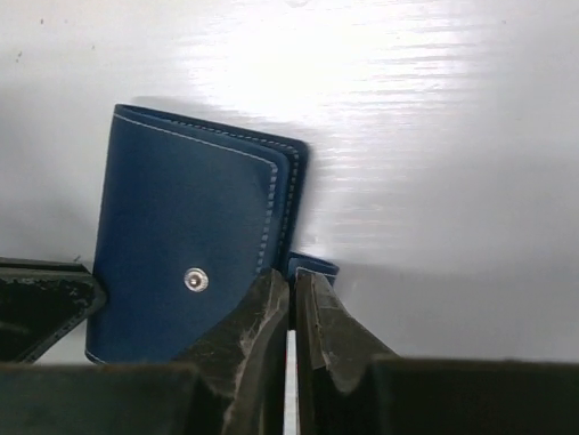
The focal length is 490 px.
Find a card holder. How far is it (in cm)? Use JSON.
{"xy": [203, 178], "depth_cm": 17.9}
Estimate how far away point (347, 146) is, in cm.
17.6
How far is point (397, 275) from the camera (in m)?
0.179
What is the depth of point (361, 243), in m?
0.181
